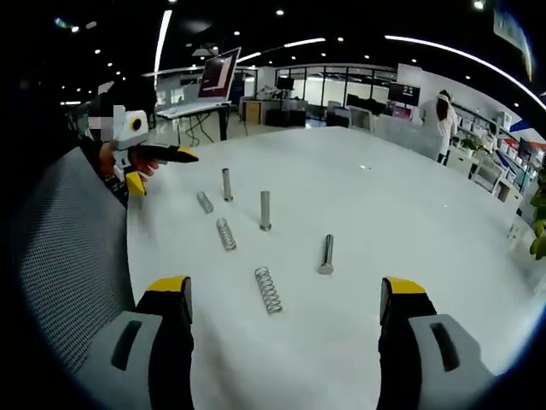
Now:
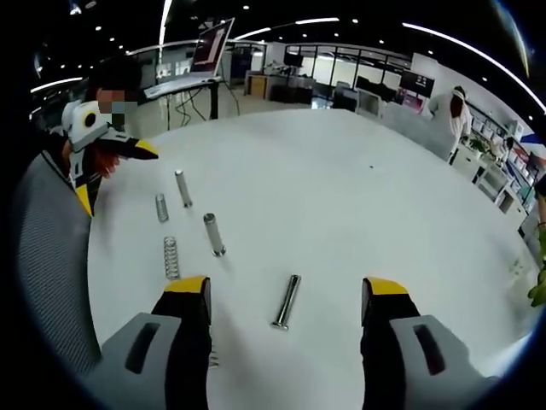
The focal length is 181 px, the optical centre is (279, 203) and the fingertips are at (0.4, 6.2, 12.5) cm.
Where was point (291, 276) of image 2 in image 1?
[326, 236]
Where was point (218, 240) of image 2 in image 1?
[268, 214]
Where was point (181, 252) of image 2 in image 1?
[232, 230]
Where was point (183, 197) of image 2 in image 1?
[225, 192]
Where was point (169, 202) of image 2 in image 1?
[210, 198]
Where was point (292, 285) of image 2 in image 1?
[329, 240]
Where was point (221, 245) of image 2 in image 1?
[268, 220]
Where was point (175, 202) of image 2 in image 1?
[216, 197]
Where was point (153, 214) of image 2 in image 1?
[197, 208]
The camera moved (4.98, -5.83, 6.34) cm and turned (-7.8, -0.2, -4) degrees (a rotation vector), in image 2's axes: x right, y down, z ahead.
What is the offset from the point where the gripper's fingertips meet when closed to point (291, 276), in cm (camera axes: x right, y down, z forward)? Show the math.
In image 1: (326, 236)
Lens distortion: small
Without the rotation = (326, 236) rotated by (7.8, 0.2, 4) degrees = (324, 214)
Disparity in y = 214 - 276 = -62 px
Pixels from centre = 214 - 203 = 11 px
Depth = (focal length * move down - pixels from centre * move ahead) / disparity = (181 * (-5.83) - 11 * 6.34) / (-62) = (-1055.23 - 69.74) / (-62) = -1124.97 / (-62) = 18.1 cm
Right of the camera: about 1.3 cm
Down from the camera: about 7.8 cm
From the fingertips = (right, down, depth) - fingertips = (1.3, 7.8, 18.1) - (0.4, 6.2, 12.5) = (0.9, 1.6, 5.6) cm
Between the fingers? no
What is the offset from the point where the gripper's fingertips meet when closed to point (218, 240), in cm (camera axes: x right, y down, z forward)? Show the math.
In image 1: (268, 214)
Lens distortion: small
Without the rotation = (268, 214) rotated by (7.8, 0.2, 4) degrees = (269, 189)
Disparity in x = 269 - 218 = 51 px
Pixels from centre = 269 - 279 = -10 px
Depth = (focal length * move right - pixels from centre * move ahead) / disparity = (181 * 4.98 - (-10) * 6.34) / 51 = (901.38 - (-63.4)) / 51 = 964.78 / 51 = 18.9 cm
Right of the camera: about -6.7 cm
Down from the camera: about 4.1 cm
From the fingertips = (right, down, depth) - fingertips = (-6.7, 4.1, 18.9) - (0.4, 6.2, 12.5) = (-7.1, -2.1, 6.4) cm
Between the fingers? no
